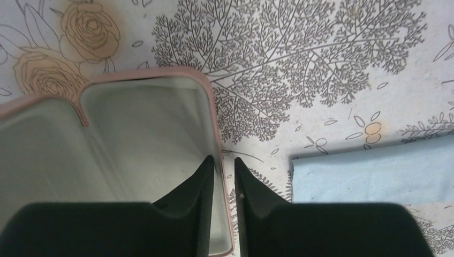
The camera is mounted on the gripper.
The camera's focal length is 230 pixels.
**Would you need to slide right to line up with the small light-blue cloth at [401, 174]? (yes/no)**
Yes

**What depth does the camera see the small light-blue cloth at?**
About 6.3 in

